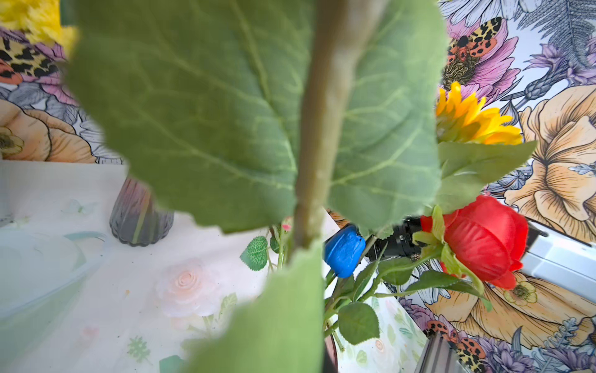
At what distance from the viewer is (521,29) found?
0.527 meters

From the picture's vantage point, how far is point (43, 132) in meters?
0.398

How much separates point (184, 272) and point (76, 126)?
351 millimetres

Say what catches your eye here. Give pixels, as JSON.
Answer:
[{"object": "sunflower stem", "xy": [317, 129]}]

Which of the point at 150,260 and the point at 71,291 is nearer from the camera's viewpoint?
the point at 71,291

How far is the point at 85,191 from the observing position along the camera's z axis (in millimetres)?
423

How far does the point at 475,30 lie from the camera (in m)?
0.585

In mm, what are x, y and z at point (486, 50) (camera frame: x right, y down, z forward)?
(535, -332, 571)

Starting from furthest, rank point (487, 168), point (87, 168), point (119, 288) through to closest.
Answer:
point (87, 168) > point (119, 288) > point (487, 168)

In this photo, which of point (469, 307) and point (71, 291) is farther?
point (469, 307)

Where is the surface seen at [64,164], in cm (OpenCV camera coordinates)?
(-48.2, -3.2, 44.2)

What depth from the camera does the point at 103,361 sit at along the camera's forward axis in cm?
27.3

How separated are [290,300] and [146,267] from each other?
0.422 m

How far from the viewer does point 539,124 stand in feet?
1.684

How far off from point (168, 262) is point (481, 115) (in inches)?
19.41

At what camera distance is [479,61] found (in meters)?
0.583

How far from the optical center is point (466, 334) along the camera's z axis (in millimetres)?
611

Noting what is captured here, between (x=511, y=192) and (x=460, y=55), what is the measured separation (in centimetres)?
38.4
